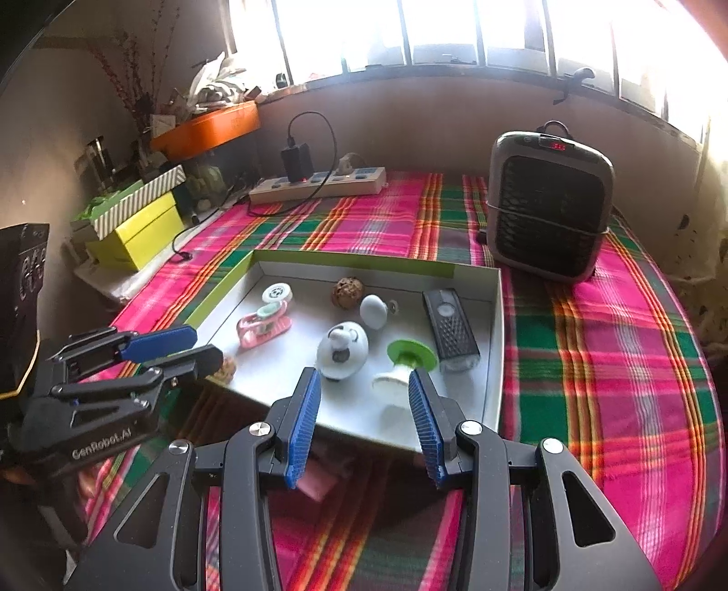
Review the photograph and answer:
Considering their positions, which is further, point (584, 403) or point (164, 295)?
point (164, 295)

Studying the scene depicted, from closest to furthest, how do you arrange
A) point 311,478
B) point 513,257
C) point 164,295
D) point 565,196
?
point 311,478 → point 565,196 → point 513,257 → point 164,295

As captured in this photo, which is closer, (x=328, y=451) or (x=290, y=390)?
(x=328, y=451)

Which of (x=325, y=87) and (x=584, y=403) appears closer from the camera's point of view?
(x=584, y=403)

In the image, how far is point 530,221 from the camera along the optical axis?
0.664 feet

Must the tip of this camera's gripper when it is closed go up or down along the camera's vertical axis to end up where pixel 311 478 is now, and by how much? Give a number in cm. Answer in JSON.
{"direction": "down", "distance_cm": 5.5}

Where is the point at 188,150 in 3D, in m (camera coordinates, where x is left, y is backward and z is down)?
(0.367, -0.442, -0.326)

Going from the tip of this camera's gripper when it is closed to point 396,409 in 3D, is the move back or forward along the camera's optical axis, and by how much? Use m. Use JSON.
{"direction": "forward", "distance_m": 0.039}

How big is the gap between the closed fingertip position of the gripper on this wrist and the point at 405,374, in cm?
3.4

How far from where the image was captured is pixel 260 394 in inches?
7.47

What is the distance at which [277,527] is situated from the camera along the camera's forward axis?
0.121m

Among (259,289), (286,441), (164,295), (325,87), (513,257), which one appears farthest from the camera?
(325,87)

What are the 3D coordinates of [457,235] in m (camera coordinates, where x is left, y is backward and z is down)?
(-0.110, -0.302, -0.079)

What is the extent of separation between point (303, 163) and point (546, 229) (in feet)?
1.343

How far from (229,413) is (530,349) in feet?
0.760

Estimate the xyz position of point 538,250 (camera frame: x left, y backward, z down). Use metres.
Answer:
(-0.158, -0.212, -0.049)

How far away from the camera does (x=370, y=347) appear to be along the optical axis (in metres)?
0.208

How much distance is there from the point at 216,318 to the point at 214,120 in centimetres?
44.9

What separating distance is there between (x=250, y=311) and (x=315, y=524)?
7.82 inches

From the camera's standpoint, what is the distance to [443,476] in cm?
6.5

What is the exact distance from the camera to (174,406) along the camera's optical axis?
19.0 centimetres

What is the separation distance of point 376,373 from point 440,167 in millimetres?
460

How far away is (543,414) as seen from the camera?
0.476 ft

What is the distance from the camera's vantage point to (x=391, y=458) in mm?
142

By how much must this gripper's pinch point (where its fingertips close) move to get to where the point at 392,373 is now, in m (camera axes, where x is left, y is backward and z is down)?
(-0.016, -0.025, 0.002)

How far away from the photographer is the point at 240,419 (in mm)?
177
